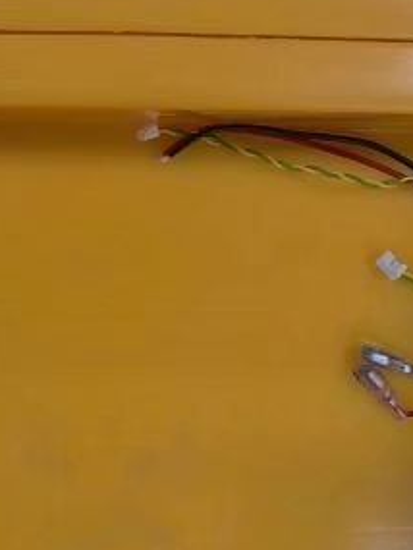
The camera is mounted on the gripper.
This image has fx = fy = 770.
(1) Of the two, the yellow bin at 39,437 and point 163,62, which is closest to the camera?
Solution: Point 163,62.
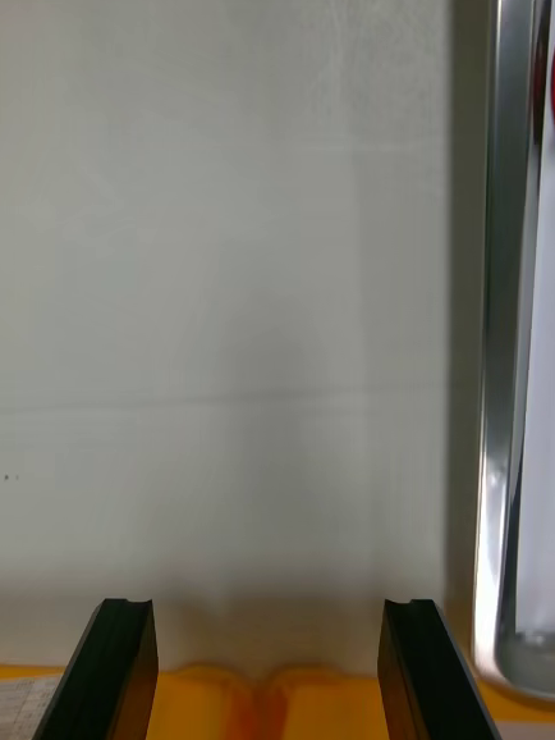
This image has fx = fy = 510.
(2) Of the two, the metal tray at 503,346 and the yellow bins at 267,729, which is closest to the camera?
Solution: The metal tray.
